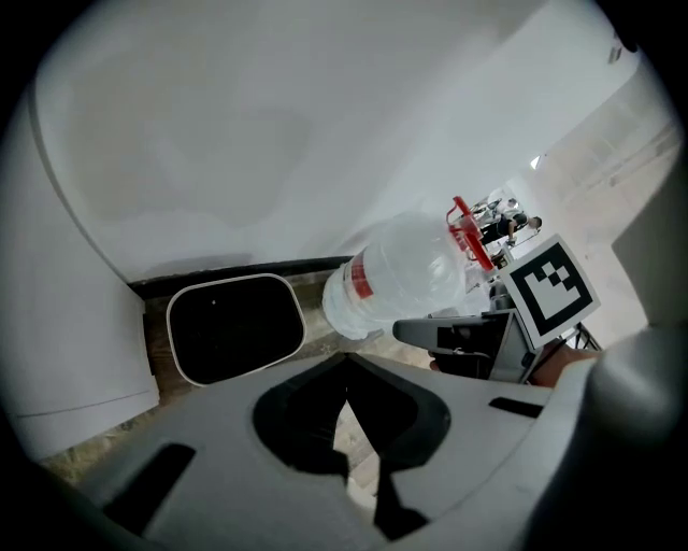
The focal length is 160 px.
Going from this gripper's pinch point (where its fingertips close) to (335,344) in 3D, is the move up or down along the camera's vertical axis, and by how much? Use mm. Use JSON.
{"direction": "down", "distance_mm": 203}

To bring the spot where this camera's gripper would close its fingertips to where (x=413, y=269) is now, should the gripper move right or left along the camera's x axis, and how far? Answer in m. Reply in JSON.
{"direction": "right", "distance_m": 0.150}

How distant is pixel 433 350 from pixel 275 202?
32.0 cm

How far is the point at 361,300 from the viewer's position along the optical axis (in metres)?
0.448

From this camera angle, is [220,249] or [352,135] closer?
[352,135]

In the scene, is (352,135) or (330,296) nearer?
(352,135)

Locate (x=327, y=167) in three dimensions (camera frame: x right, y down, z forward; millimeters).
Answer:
(-24, -177, 237)

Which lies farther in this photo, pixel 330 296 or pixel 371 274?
pixel 330 296

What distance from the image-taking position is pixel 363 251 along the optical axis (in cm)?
47.2

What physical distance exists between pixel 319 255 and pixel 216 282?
0.329 metres

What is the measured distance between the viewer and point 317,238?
0.436 meters

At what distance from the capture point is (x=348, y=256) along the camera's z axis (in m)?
0.652

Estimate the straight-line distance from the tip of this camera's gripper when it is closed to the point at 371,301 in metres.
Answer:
0.323

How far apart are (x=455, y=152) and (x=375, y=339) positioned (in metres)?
0.689

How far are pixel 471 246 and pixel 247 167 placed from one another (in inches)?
15.31

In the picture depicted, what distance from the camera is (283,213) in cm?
29.8

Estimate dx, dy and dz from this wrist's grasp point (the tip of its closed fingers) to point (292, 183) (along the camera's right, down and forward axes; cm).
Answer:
(-9.0, -20.5, 13.2)

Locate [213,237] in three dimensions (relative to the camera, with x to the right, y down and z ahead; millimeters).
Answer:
(-252, -74, 264)

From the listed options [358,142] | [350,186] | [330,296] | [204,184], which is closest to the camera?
[204,184]

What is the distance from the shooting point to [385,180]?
1.031 ft

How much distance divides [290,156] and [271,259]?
30.9cm

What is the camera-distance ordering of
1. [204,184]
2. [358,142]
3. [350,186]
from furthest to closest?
1. [350,186]
2. [358,142]
3. [204,184]

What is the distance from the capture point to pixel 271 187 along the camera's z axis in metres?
0.231

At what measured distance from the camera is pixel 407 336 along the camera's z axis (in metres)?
0.171

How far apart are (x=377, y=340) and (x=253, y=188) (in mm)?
675

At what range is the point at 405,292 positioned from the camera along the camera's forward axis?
14.13 inches

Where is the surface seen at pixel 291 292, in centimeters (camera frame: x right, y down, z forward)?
(-11.4, 3.9, 35.6)
